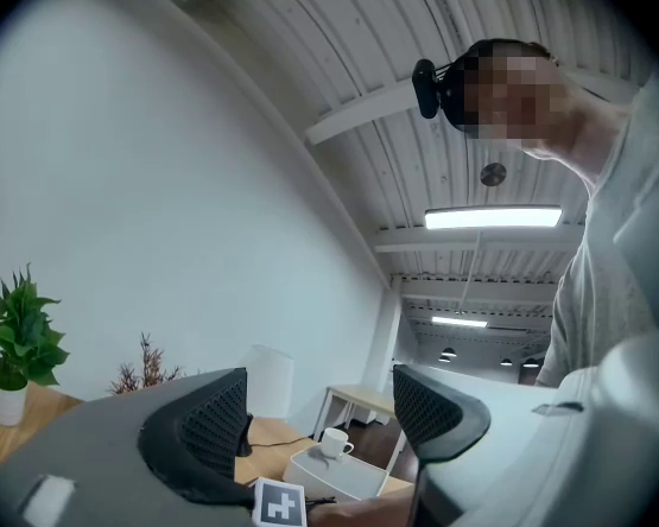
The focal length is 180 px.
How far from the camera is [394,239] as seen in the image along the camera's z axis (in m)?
2.27

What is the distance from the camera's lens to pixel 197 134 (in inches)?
32.84

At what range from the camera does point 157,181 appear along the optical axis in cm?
69.3

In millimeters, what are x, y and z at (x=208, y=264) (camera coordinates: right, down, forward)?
(-731, -3, 947)

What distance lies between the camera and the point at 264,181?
1266 millimetres

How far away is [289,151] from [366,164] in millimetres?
784

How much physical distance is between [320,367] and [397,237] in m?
1.82

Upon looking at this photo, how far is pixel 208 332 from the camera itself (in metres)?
0.91

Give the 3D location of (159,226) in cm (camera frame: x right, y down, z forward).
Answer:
(-91.2, -21.7, 72.6)

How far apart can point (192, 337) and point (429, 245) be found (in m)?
2.43

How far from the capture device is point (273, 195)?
1.34 meters

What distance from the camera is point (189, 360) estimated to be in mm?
792

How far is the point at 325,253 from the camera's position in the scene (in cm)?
185.9

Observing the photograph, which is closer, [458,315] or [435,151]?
[435,151]

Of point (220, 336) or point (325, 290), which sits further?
point (325, 290)

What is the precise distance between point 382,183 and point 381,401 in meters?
2.40

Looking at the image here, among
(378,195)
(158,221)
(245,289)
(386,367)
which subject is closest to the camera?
(158,221)

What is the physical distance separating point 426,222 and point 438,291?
2038mm

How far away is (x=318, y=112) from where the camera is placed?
1.37 meters

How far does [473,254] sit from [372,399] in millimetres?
2341

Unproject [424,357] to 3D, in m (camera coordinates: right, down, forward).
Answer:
(2.485, 2.394, 4.022)

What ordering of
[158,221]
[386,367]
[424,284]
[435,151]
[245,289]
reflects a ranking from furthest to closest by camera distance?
[424,284], [386,367], [435,151], [245,289], [158,221]

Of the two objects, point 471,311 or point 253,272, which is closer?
point 253,272
